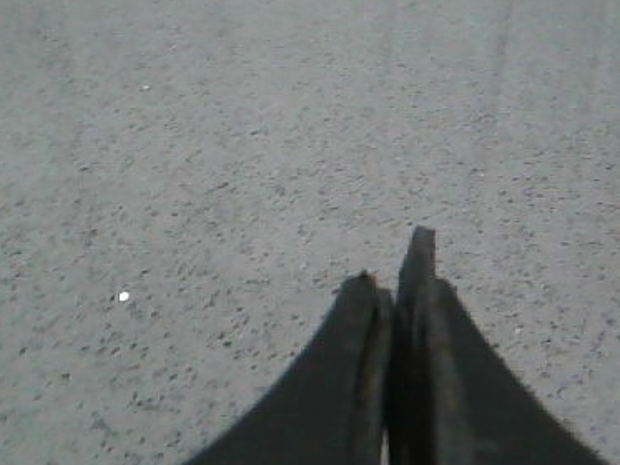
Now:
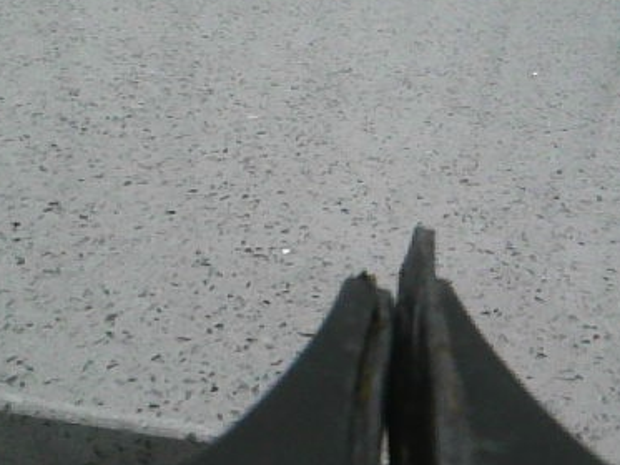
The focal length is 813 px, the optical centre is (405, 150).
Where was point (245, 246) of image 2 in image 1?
[139, 403]
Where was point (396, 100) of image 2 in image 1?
[271, 212]
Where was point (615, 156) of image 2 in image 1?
[470, 240]
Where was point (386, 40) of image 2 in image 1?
[260, 143]
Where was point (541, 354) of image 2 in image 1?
out of view
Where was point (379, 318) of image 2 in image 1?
on the gripper
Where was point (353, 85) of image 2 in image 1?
[230, 202]
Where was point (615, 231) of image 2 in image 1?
hidden
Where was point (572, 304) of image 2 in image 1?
hidden
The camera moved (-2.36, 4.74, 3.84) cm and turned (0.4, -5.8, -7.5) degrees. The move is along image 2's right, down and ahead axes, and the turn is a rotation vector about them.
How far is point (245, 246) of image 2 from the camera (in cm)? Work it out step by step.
Match in image 1: (139, 403)
Lens distortion: small
With the camera's turn undone = (139, 403) rotated by (-0.4, 5.8, 7.5) degrees = (197, 371)
Parallax in y = 371 - 246 = 125 px
Pixels from centre = 371 - 150 = 221 px
Depth = (focal length · move down - pixels from centre · move ahead) / parallax = (813 · 4.74 - 221 · 3.84) / 125 = (3853.62 - 848.64) / 125 = 3004.98 / 125 = 24.0 cm
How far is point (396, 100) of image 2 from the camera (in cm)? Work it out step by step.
Match in image 1: (271, 212)
Lens distortion: small
With the camera's turn undone = (271, 212) rotated by (-0.4, 5.8, 7.5) degrees = (347, 204)
Parallax in y = 204 - 100 = 104 px
Pixels from centre = 204 - 150 = 54 px
Depth = (focal length · move down - pixels from centre · move ahead) / parallax = (813 · 4.74 - 54 · 3.84) / 104 = (3853.62 - 207.36) / 104 = 3646.26 / 104 = 35.1 cm
